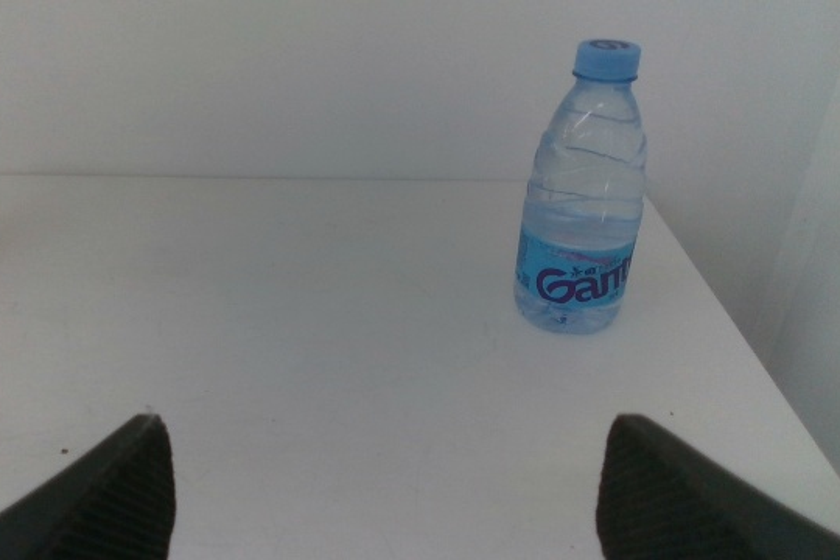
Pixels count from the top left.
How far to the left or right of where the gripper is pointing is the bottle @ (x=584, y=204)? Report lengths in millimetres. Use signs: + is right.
123
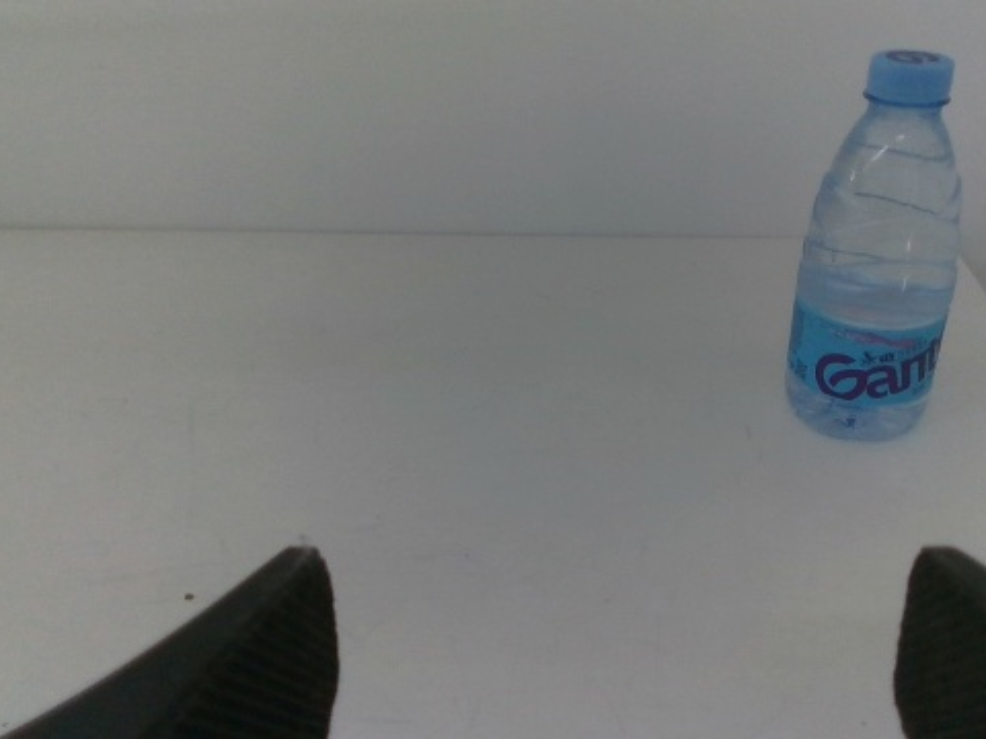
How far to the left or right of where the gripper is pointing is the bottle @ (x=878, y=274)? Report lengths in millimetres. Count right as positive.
123
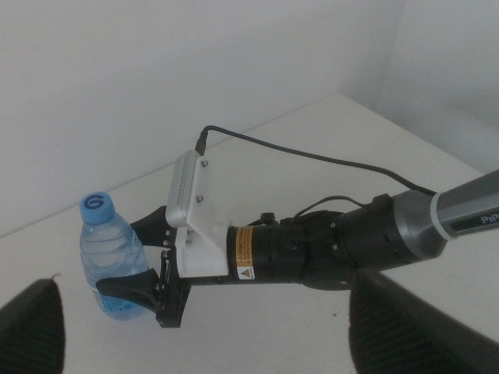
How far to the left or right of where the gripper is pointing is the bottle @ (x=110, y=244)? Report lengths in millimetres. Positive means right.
-83
